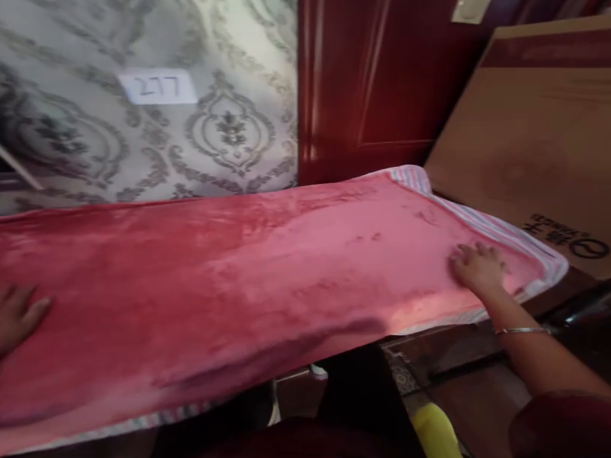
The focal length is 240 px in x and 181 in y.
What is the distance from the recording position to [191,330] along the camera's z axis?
351 mm

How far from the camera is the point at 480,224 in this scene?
0.647 metres

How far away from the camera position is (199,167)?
666 millimetres

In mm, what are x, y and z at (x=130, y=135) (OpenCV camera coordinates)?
(-407, -285, 572)

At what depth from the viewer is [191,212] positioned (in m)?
0.624

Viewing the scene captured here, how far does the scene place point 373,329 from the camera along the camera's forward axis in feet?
1.362

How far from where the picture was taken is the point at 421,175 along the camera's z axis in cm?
86.1

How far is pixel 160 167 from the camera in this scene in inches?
25.22

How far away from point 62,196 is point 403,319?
901 mm

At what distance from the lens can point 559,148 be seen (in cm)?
49.9

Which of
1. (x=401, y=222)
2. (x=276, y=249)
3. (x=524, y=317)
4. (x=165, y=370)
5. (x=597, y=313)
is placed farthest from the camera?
(x=597, y=313)

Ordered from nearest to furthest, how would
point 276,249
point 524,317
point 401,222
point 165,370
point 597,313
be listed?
point 165,370, point 524,317, point 276,249, point 401,222, point 597,313

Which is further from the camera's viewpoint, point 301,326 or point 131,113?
point 131,113

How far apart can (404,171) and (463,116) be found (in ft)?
0.854

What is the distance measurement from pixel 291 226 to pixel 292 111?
392 mm

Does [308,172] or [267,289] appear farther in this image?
[308,172]

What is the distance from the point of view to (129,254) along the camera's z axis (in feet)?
1.603

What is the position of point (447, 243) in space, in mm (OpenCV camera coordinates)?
(335, 44, 561)

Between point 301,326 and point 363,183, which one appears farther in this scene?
point 363,183

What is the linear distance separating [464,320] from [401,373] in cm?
45.6

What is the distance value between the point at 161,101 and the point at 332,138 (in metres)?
0.421

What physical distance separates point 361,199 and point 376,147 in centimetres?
23.3

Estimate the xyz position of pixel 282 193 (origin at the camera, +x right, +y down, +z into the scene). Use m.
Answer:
(-0.071, -0.143, 0.742)
